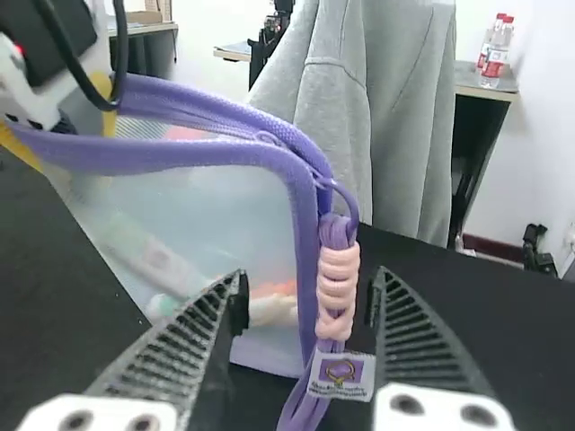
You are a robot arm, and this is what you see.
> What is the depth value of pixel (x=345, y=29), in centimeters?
42.9 cm
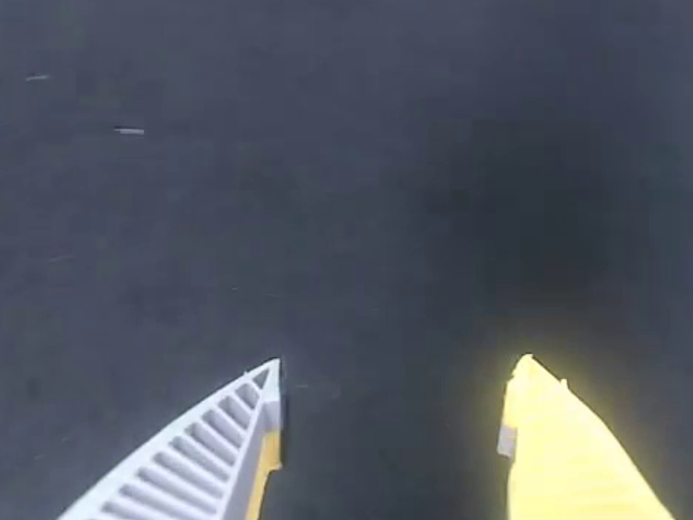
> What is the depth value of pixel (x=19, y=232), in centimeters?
25.6 cm
